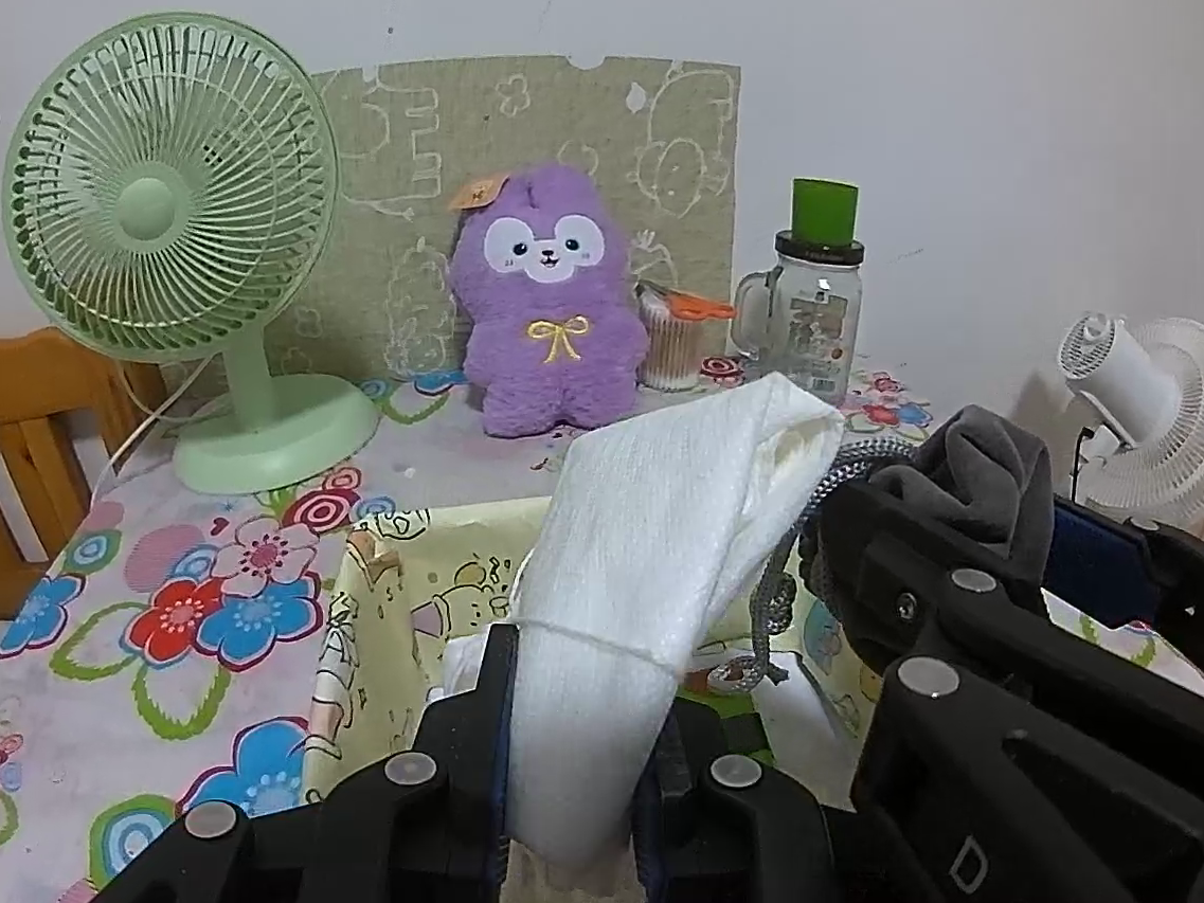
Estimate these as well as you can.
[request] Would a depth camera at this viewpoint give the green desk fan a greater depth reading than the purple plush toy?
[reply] no
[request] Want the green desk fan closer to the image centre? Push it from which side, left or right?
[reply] left
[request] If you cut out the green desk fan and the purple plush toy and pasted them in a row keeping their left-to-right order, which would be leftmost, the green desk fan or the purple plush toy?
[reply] the green desk fan
